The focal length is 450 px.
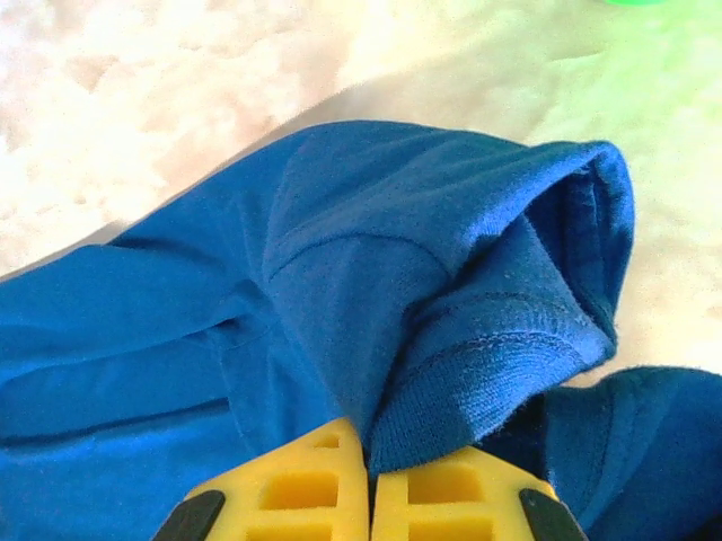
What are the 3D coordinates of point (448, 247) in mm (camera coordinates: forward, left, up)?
(85, -17, 5)

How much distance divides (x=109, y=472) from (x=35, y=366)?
0.095m

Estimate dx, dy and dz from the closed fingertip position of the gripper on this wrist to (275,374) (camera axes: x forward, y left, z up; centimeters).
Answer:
(15.4, 4.8, -2.0)

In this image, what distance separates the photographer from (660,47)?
0.623 feet

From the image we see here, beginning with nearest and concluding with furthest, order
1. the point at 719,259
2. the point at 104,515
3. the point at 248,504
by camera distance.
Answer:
1. the point at 248,504
2. the point at 719,259
3. the point at 104,515

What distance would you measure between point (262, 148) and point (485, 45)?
0.126m

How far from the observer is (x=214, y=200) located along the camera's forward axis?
253 millimetres

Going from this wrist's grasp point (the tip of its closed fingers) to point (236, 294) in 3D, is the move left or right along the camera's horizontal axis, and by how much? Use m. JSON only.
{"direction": "left", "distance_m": 0.073}

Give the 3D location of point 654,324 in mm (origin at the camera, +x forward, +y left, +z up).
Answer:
(193, -129, -21)

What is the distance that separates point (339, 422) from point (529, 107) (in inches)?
7.17

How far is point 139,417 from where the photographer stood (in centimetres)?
28.9

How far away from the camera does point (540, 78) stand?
206 mm

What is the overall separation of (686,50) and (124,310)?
1.073 ft

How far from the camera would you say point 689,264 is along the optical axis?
0.188 meters

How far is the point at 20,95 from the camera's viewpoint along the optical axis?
1.065 feet

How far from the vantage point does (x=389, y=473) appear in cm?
6.8

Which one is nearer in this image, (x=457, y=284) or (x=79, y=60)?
(x=457, y=284)

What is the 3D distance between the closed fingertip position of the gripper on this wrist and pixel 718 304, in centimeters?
17.7

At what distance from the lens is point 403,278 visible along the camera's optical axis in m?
0.085

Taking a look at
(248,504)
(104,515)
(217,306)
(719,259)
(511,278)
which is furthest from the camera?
(104,515)

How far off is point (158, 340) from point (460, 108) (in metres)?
0.223

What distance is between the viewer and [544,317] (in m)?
0.077

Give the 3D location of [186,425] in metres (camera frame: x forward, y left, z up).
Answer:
(0.272, 0.108, -0.093)

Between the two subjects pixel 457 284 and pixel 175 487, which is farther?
pixel 175 487

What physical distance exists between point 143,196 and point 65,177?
0.074 m

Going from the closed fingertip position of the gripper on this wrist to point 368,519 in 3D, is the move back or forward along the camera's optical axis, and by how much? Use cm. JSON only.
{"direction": "back", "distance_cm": 3.1}

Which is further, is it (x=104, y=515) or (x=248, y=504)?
(x=104, y=515)
